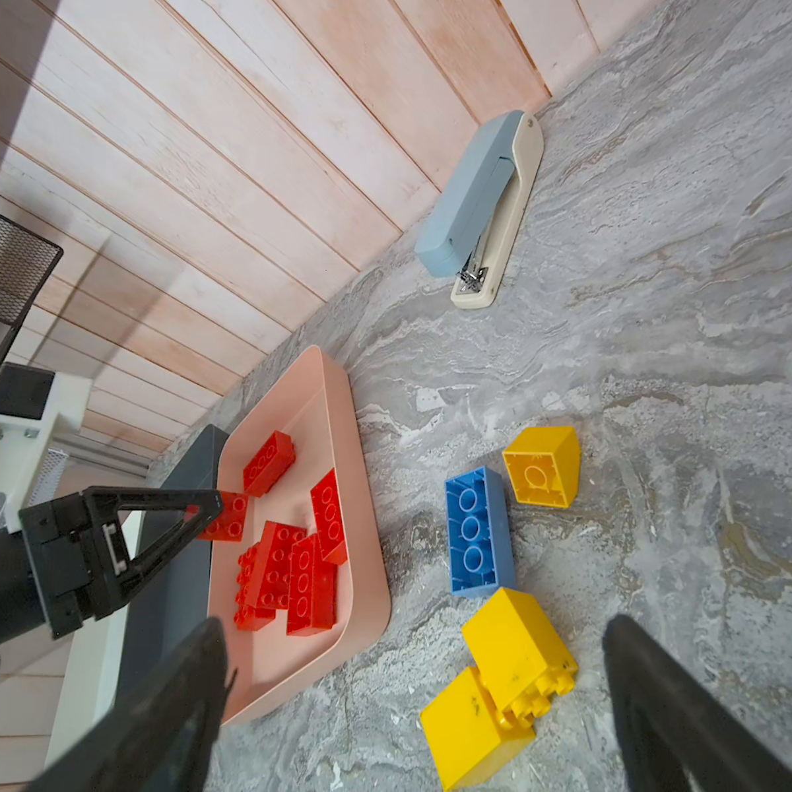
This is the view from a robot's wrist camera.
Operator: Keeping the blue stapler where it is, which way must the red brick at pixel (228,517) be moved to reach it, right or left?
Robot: Right
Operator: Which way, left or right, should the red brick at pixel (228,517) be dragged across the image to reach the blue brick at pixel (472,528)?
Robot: Right
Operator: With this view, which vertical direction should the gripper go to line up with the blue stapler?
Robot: Up
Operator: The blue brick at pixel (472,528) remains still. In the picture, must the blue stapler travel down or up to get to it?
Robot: Down
